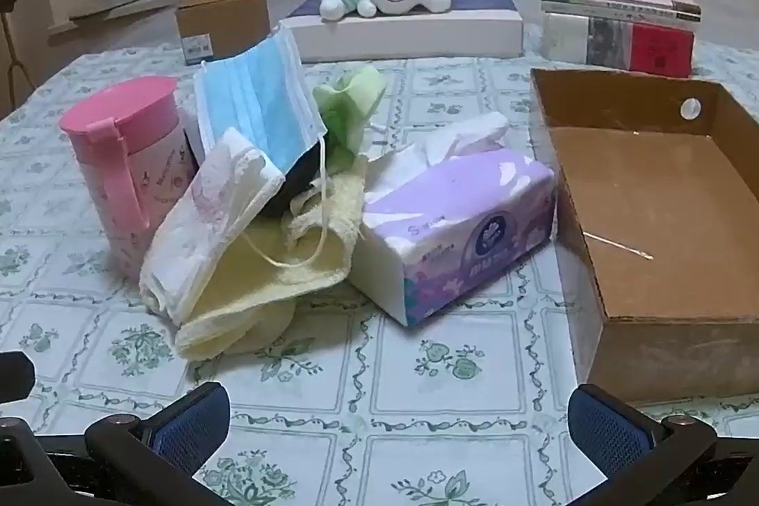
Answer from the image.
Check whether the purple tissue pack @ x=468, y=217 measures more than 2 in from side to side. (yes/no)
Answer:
Yes.
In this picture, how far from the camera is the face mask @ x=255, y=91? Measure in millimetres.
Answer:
Maybe 366 mm.
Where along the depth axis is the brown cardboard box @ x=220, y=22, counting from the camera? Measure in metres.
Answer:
Looks like 0.724 m.
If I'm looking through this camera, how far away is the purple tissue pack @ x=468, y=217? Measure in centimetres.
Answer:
Close to 29.5 cm.
